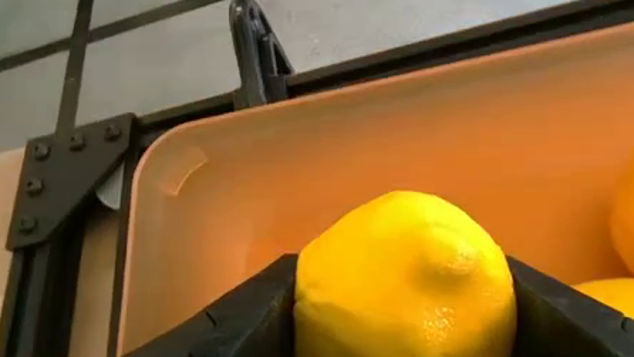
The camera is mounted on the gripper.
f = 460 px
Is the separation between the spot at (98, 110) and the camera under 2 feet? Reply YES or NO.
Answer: NO
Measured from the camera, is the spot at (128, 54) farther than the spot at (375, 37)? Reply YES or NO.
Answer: YES
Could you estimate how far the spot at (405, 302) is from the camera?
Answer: about 0.3 feet
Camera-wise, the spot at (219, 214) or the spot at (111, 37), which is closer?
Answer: the spot at (219, 214)
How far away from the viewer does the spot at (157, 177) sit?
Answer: about 0.6 feet
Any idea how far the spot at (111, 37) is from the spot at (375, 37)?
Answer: about 2.8 feet
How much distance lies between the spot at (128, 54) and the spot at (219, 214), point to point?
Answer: about 4.7 feet
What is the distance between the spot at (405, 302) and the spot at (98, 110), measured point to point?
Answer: about 4.8 feet
